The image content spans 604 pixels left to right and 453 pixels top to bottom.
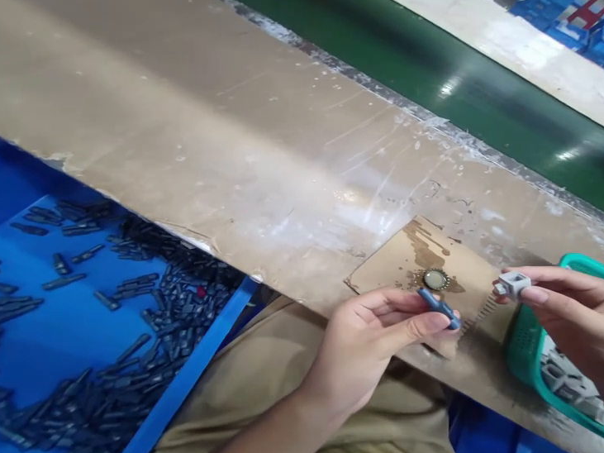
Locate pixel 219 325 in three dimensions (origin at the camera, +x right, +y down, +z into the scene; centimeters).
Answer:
(-9.4, 15.6, 35.0)

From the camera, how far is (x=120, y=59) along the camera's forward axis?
14.26 inches

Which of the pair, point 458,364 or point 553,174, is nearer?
point 458,364

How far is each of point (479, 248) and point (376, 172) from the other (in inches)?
7.63

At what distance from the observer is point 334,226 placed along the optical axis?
0.30 m

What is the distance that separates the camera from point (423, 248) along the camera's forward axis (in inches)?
11.74

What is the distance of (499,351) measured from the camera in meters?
0.26

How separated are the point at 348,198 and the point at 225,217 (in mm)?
140

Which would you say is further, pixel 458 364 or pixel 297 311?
pixel 297 311

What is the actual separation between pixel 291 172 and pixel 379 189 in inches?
4.58

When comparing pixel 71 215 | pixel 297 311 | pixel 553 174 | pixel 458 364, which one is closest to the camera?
pixel 458 364

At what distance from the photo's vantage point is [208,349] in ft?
1.11

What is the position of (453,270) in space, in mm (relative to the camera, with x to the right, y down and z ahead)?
(181, 70, 290)

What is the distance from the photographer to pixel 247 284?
36.2 cm

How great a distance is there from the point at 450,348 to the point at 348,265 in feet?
0.48

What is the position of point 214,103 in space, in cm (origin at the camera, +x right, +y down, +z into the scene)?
(-10.8, -20.9, 35.4)

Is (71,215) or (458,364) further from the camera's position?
(71,215)

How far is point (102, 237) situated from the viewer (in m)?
0.49

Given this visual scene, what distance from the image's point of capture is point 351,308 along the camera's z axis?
215 mm

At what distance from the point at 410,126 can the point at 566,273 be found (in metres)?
0.34

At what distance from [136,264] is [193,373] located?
245 mm

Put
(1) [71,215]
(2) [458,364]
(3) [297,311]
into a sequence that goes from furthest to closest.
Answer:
(1) [71,215]
(3) [297,311]
(2) [458,364]

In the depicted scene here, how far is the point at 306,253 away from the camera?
0.942 ft
